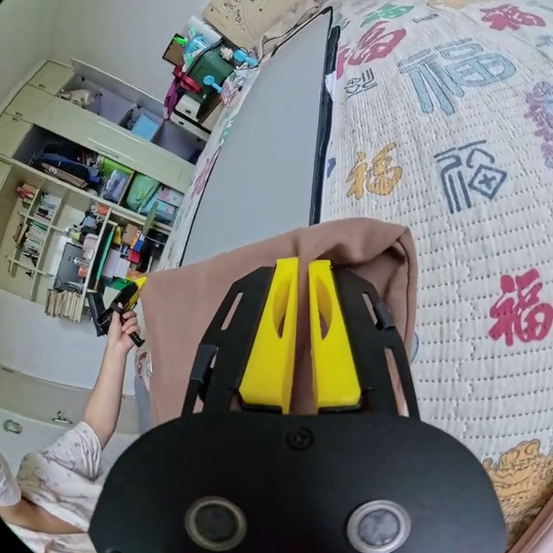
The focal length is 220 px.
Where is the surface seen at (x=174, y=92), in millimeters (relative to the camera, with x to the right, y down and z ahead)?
(-1565, -2605, 2443)

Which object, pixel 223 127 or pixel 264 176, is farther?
pixel 223 127

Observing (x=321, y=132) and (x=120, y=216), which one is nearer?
(x=321, y=132)

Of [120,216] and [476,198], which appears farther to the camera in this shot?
[120,216]

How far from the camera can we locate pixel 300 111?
53.8cm

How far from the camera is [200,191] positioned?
117.5 centimetres

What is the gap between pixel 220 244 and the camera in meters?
0.635

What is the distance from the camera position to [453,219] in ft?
0.709

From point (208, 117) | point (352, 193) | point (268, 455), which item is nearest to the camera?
point (268, 455)

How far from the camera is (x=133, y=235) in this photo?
3.594 meters

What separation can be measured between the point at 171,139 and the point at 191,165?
2.347 ft

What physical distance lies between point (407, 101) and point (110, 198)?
14.521 feet

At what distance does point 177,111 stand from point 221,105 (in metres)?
0.937

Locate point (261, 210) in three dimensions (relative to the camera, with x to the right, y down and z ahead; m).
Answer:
(-0.037, -0.154, 0.515)

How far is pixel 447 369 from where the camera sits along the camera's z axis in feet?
0.622

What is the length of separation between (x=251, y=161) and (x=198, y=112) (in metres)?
3.070

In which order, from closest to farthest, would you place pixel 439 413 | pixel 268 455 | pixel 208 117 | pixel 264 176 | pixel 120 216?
pixel 268 455 → pixel 439 413 → pixel 264 176 → pixel 208 117 → pixel 120 216

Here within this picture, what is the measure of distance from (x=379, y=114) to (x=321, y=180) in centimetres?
18.2

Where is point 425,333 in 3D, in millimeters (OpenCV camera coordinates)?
(170, 68, 219)

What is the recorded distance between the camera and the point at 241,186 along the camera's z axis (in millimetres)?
656

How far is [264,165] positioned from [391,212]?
424 millimetres

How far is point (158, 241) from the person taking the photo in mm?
3592

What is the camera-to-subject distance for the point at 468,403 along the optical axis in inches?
6.25
